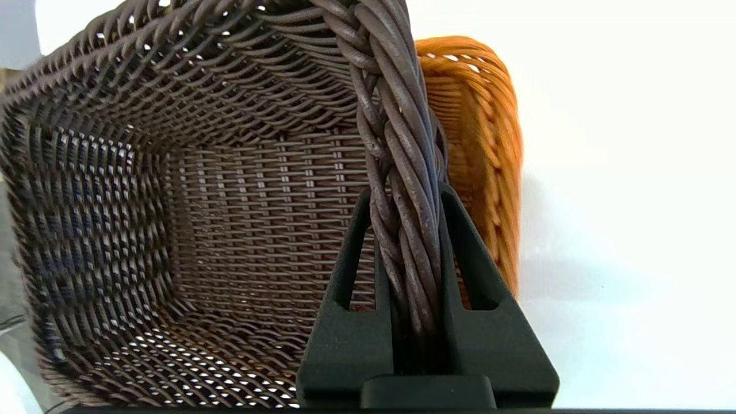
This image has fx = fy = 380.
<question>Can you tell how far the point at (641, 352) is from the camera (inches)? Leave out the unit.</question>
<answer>10.0</answer>
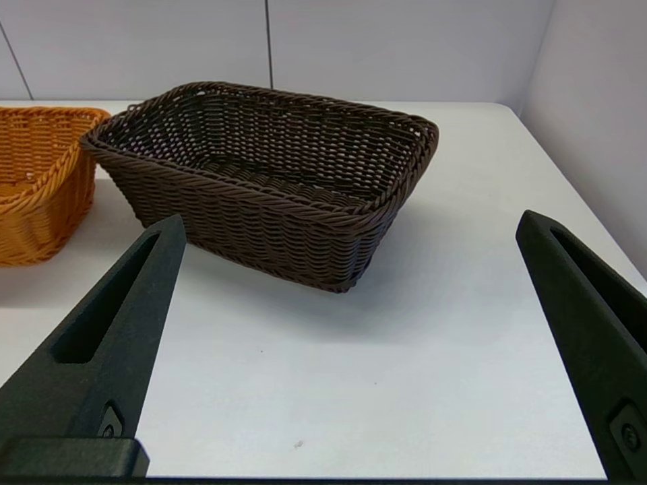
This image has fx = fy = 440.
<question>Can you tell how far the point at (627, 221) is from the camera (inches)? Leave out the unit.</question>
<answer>19.1</answer>
